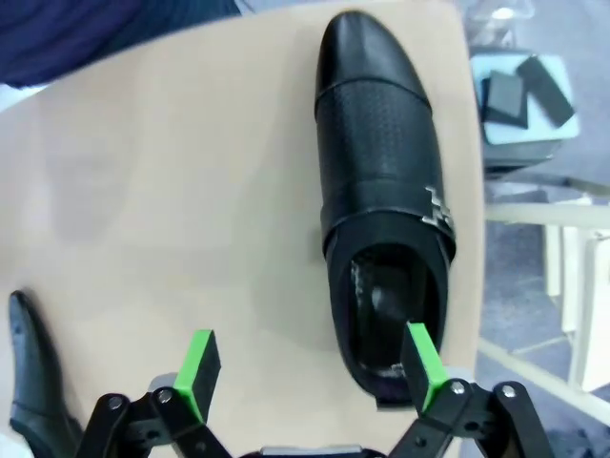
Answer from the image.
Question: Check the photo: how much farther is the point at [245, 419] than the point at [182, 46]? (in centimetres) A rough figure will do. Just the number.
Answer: 6

